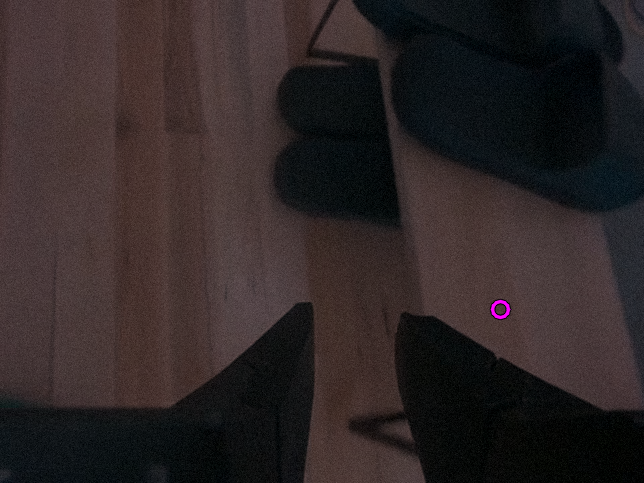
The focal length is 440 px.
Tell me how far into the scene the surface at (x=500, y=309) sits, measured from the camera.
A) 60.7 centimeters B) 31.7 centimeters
B)
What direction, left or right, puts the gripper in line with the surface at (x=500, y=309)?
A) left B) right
B)
